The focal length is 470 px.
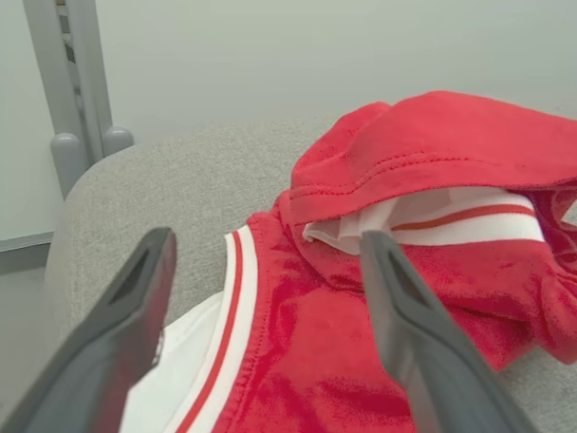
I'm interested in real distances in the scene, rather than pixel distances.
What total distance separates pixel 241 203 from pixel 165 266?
0.718 ft

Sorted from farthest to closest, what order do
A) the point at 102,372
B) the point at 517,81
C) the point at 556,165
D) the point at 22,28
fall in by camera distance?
1. the point at 517,81
2. the point at 22,28
3. the point at 556,165
4. the point at 102,372

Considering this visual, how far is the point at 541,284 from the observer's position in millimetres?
167

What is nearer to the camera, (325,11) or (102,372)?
(102,372)

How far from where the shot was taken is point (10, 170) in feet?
2.064

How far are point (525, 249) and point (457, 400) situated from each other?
12.0 centimetres

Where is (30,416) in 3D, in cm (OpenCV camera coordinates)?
(-3.7, 2.9, 6.2)

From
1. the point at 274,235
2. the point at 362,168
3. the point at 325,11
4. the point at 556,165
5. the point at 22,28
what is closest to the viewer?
the point at 556,165

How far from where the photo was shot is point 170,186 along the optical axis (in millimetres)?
344

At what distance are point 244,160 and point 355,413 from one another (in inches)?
9.65

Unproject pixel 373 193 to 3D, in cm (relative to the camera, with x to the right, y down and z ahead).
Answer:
(3.5, -1.0, 19.8)

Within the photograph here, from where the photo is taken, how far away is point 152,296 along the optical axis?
9.0 cm

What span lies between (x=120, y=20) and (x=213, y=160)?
339 millimetres

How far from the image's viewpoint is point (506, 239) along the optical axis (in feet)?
0.586

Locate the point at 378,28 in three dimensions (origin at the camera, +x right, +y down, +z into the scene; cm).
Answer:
(13.6, -28.7, 73.6)

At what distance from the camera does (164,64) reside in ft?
2.096

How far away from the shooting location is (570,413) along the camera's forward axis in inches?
7.41

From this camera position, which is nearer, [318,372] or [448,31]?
[318,372]

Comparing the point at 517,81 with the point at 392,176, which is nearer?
the point at 392,176

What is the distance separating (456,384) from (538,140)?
16.0cm

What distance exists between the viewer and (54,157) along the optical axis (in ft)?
2.109

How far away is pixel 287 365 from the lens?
0.584 feet

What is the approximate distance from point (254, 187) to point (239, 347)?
16.8cm
